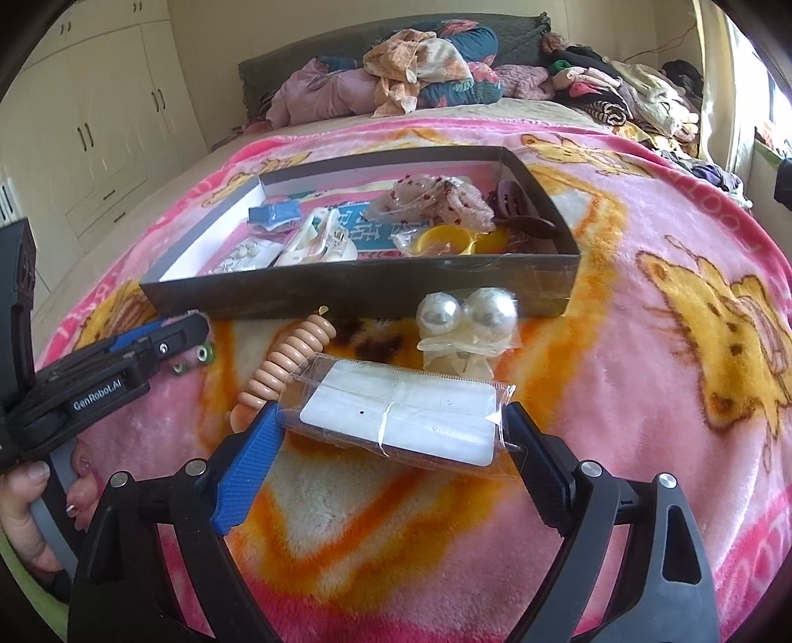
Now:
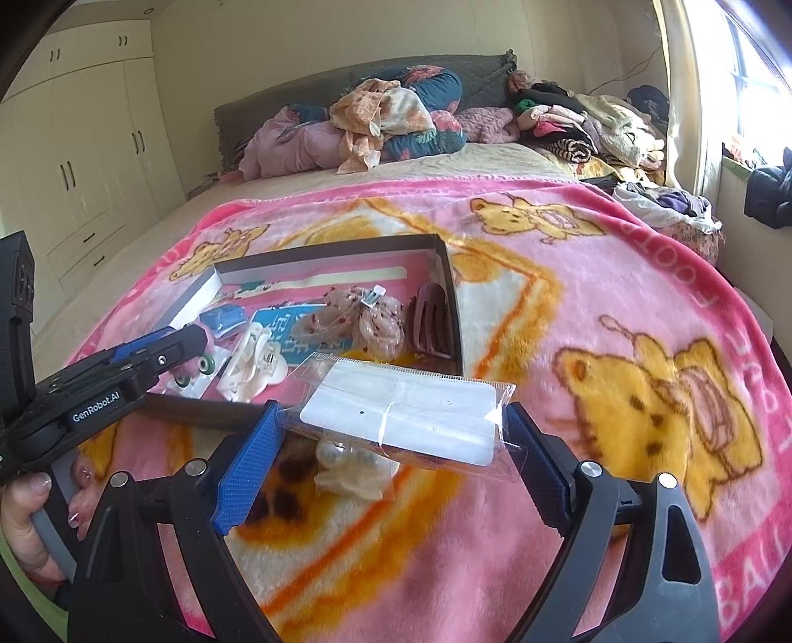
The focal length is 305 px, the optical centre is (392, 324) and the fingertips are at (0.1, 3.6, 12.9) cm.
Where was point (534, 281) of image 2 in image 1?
[599, 199]
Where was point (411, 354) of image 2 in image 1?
[503, 234]
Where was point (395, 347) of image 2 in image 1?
[491, 220]
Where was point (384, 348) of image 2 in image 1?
[480, 220]
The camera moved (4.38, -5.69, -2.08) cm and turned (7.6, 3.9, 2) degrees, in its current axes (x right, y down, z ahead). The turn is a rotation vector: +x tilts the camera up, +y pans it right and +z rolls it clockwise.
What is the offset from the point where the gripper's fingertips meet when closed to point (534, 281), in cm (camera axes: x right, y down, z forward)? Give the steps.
Same point in image 1: (599, 199)
Lens distortion: too large to triangulate
Depth: about 29.1 cm
Right of the camera: about 14.7 cm
Down from the camera: about -4.5 cm
From the fingertips = (right, down, depth) - fingertips = (14.7, -4.5, 29.1) - (0.1, 3.6, 12.9) = (14.6, -8.1, 16.2) cm
Would the fingertips close on that exact spot? no
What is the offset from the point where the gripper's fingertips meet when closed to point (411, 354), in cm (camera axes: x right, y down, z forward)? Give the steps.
Same point in image 1: (503, 234)
Lens distortion: too large to triangulate
Depth: about 21.4 cm
Right of the camera = (x - centre x) * depth / focal length = (411 - 392) * 21.4 / 305 = 1.3 cm
Down from the camera = (y - centre y) * depth / focal length = (354 - 324) * 21.4 / 305 = 2.1 cm
From the fingertips = (right, down, depth) - fingertips = (1.3, 2.1, 21.4) - (0.1, 3.6, 12.9) = (1.2, -1.5, 8.5) cm
Would the fingertips close on that exact spot? no
